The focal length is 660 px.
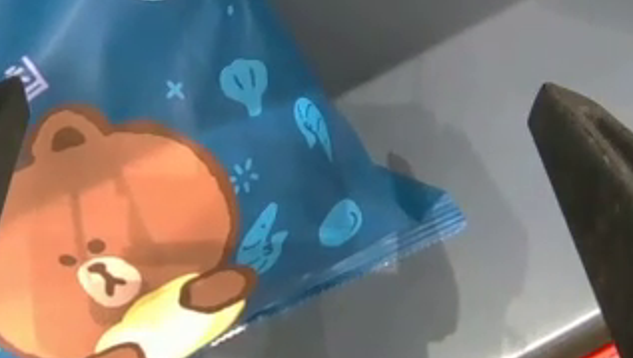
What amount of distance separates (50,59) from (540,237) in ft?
0.622

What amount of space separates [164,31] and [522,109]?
16.5 centimetres

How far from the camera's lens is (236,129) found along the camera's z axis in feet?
0.616

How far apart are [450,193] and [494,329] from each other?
5.3 cm

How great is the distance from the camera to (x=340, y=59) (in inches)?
11.56

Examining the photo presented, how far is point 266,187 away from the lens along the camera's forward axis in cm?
19.5

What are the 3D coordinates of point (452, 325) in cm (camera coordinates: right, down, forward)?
(4.8, 5.2, 25.1)

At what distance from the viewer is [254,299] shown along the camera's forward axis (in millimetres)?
215

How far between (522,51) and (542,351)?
12.2cm

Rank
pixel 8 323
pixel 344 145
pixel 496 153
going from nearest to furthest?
pixel 8 323
pixel 344 145
pixel 496 153

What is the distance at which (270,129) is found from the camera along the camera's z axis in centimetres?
19.6

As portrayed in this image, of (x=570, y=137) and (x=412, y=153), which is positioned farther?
(x=412, y=153)

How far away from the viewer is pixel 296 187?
0.203 meters

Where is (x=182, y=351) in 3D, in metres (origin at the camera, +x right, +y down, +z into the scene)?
(-0.043, 0.055, 0.212)

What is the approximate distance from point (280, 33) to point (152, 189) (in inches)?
2.79

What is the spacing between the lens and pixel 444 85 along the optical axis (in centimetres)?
28.6

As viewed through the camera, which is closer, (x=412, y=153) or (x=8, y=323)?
(x=8, y=323)

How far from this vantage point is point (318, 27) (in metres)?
0.301

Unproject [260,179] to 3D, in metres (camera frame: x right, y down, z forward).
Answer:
(-0.016, 0.000, 0.194)

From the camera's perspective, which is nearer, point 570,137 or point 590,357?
point 570,137

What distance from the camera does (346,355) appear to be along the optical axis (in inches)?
9.81

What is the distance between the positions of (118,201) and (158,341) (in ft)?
0.179

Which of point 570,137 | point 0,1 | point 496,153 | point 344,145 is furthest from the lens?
point 496,153
